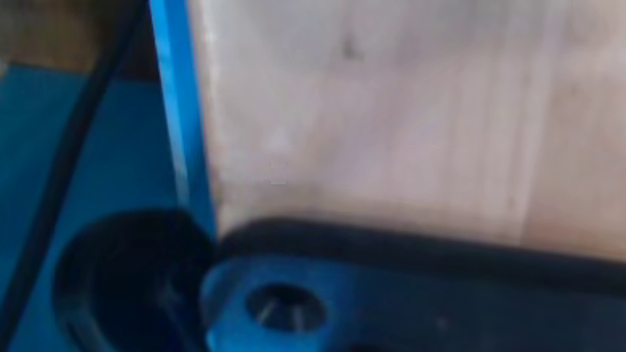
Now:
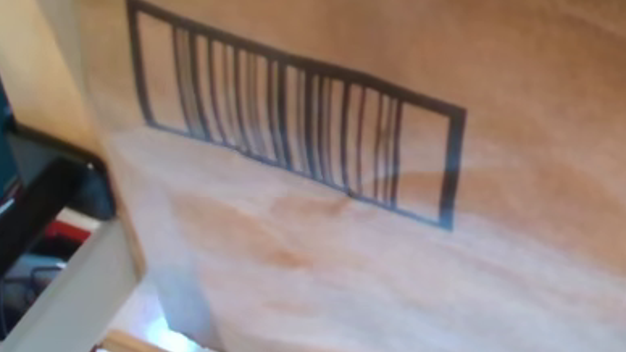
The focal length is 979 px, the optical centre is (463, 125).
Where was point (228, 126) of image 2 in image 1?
out of view
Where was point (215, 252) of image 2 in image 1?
out of view
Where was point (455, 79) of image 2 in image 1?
out of view
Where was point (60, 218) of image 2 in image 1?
out of view
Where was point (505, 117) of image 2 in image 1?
out of view
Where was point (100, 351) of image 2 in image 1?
out of view
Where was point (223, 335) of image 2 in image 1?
out of view
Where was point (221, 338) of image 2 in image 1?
out of view
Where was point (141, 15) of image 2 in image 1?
out of view
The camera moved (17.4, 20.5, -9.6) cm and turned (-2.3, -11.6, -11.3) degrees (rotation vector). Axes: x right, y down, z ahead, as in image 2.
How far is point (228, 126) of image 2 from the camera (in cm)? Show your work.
Match in image 1: out of view, so can't triangulate
Depth ≈ 21.2 cm
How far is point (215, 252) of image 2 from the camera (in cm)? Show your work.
Match in image 1: out of view, so can't triangulate
Depth ≈ 29.4 cm
